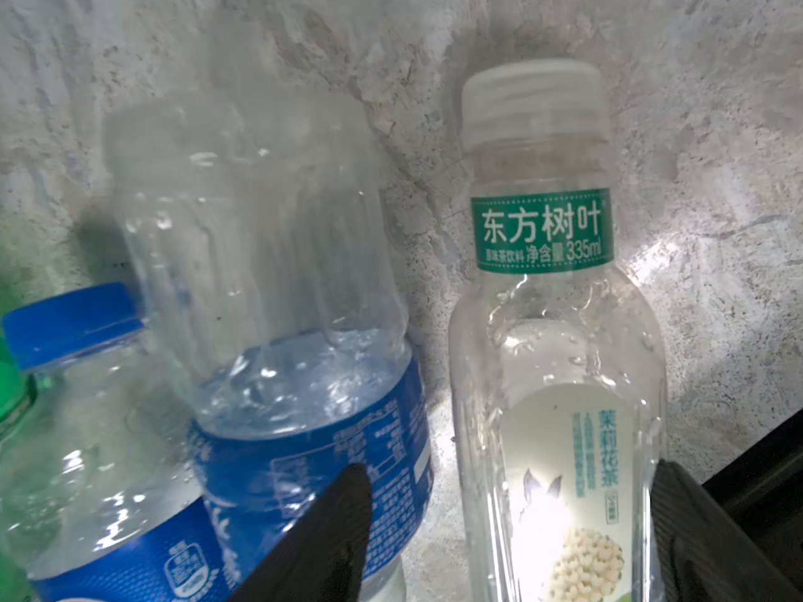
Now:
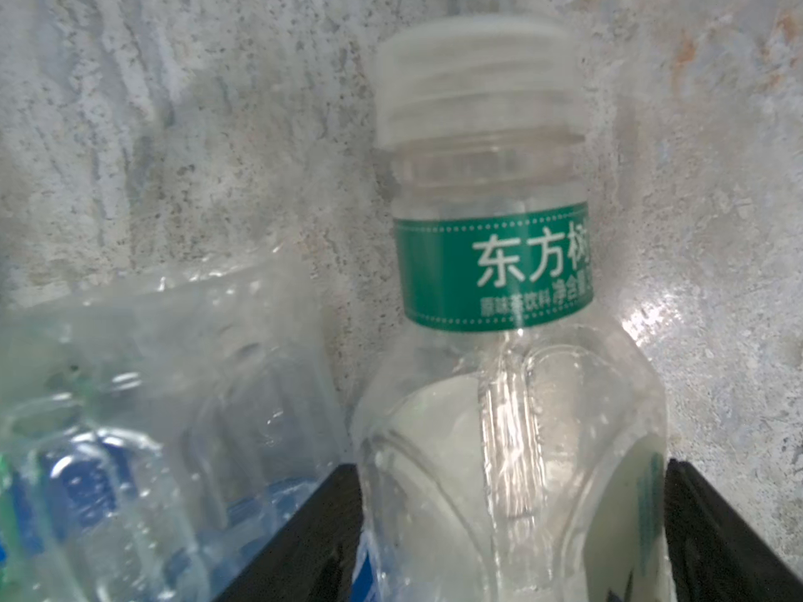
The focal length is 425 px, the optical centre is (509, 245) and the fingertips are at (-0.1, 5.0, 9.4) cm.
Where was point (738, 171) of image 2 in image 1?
out of view
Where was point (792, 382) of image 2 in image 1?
[671, 194]
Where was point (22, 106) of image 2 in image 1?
out of view
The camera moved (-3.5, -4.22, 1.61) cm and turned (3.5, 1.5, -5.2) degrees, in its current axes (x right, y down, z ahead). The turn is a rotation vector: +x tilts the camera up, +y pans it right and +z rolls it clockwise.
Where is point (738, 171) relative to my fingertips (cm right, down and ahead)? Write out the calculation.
Same point in image 1: out of view, so can't triangulate
Depth ~ 12.0 cm
Right of the camera = (x - centre x) * depth / focal length = (738 - 509) * 12.0 / 425 = 6.5 cm
Down from the camera = (y - centre y) * depth / focal length = (171 - 245) * 12.0 / 425 = -2.1 cm
Offset = (right, down, depth) - fingertips = (6.5, -2.1, 12.0) - (-0.1, 5.0, 9.4) = (6.6, -7.1, 2.6) cm
Would the fingertips close on that exact spot? no
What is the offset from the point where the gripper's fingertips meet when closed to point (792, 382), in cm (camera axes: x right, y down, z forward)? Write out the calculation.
Same point in image 1: (671, 194)
Lens distortion: small, but non-square pixels can throw off triangulation
Depth ~ 13.1 cm
Right of the camera ~ 8.7 cm
Down from the camera ~ 4.0 cm
Offset = (right, down, depth) - fingertips = (8.7, 4.0, 13.1) - (-0.1, 5.0, 9.4) = (8.8, -1.0, 3.7) cm
Would the fingertips close on that exact spot? no
